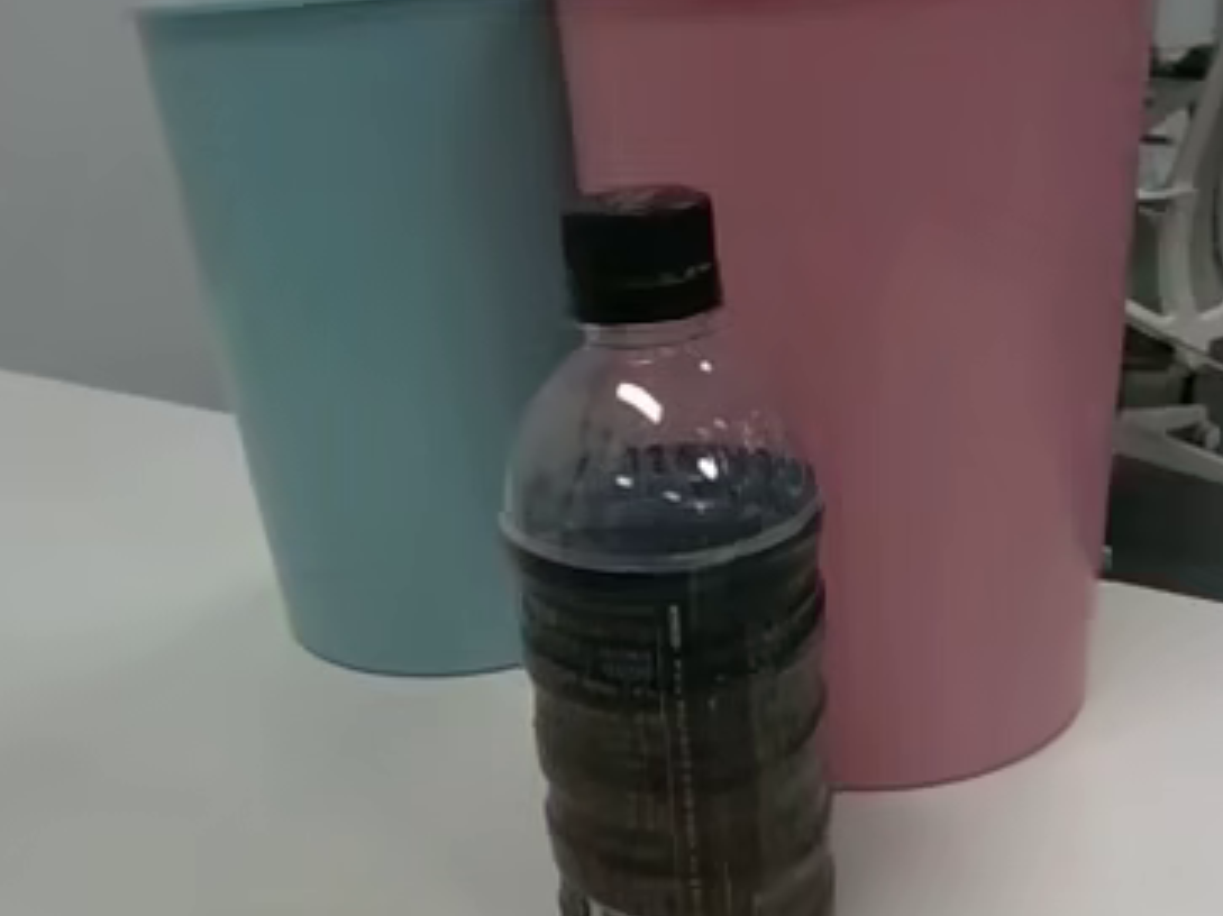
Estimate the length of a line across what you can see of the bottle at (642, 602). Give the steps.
Physical span ≈ 6.2 cm
Opposite edges: (523, 607), (819, 597)
Span in pixels = √((819 - 523)² + (607 - 597)²) = 296 px
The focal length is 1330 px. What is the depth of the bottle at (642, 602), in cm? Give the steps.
Depth = focal length · physical span / span in pixels = 1330 · 6.2 / 296 = 27.9 cm
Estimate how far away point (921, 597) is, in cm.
35.8
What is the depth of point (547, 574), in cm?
26.7
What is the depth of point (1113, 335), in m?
0.359
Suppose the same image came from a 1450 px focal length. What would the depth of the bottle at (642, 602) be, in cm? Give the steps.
Depth = focal length · physical span / span in pixels = 1450 · 6.2 / 296 = 30.4 cm
